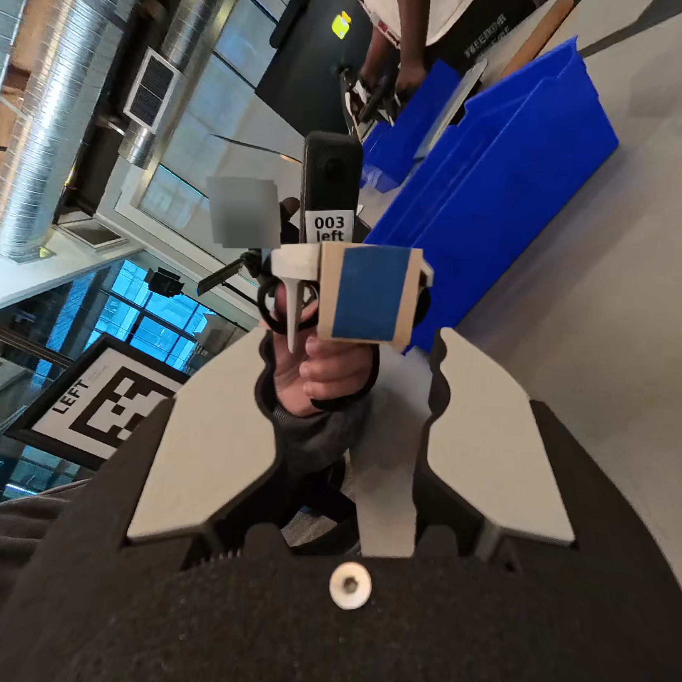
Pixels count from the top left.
Seen from the camera, of pixel (x=42, y=396) and pixel (x=475, y=404) the further one is pixel (x=42, y=396).
The camera is separated from pixel (x=173, y=307) by 5.03 meters.
By my estimate, pixel (x=455, y=488) is 0.06 meters from the camera.
Measured from the camera, pixel (x=185, y=166) is 4.76 meters away.
By my estimate, pixel (x=238, y=103) is 4.47 meters from the camera.
The range from the camera to pixel (x=117, y=234) is 4.72 meters.
